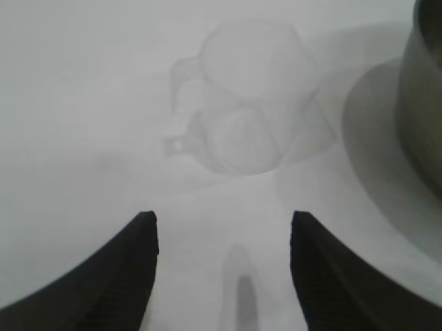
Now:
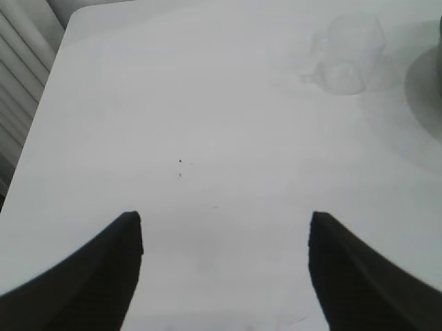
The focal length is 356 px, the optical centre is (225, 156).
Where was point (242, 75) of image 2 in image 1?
[44, 154]
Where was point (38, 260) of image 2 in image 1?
out of view
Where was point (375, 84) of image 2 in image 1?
[298, 148]
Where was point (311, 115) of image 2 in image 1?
[192, 234]
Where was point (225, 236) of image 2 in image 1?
out of view
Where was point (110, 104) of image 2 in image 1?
out of view
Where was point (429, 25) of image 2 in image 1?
[352, 35]
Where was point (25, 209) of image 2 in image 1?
out of view
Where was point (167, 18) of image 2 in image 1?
out of view
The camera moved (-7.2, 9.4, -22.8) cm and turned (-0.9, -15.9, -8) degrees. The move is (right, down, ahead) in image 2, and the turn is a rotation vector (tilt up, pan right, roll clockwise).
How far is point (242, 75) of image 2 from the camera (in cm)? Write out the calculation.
Same point in image 1: (44, 154)
Lens distortion: small
Without the rotation = (44, 154) rotated by (0.9, 15.9, 8) degrees = (157, 132)
Parallax in x = 157 - 242 = -85 px
Pixels from centre = 157 - 225 = -68 px
Depth = (focal length * move right - pixels from centre * move ahead) / parallax = (356 * (-7.2) - (-68) * (-22.8)) / (-85) = (-2563.2 - 1550.4) / (-85) = -4113.6 / (-85) = 48.4 cm
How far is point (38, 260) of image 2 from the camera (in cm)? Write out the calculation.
Same point in image 1: out of view, so can't triangulate
Depth: about 36.0 cm
